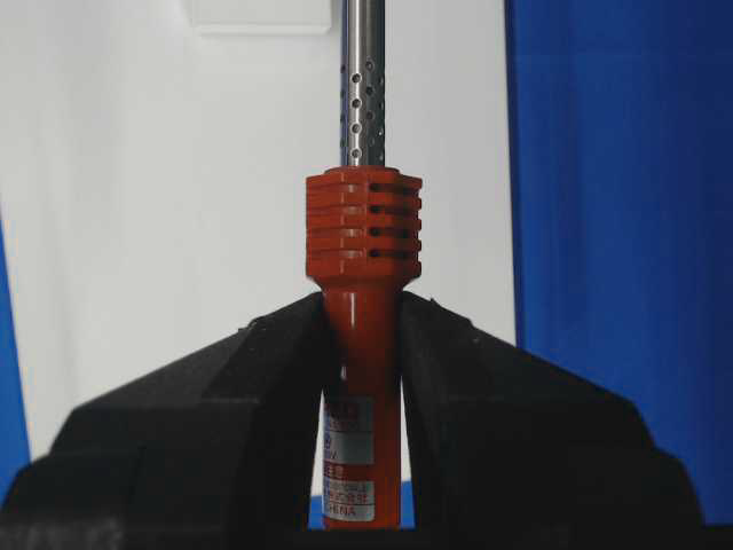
The spot at pixel (152,523) — depth?
=> about 6.5 cm
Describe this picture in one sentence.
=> Two black gripper jaws are on either side of an orange-red tool with a perforated metal shaft, against a white and blue background.
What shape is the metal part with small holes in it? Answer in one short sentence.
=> It is a straight, cylindrical tube.
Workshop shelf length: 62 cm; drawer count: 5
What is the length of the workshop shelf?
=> 62 cm
Is the camera more than 30 cm away from the spot at pixel (381,194)?
=> no
How far away does the handle @ (360,379) sit from the point where this was shot?
=> about 15.0 cm
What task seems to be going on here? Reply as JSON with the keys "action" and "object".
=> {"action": "gripping", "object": "soldering iron"}
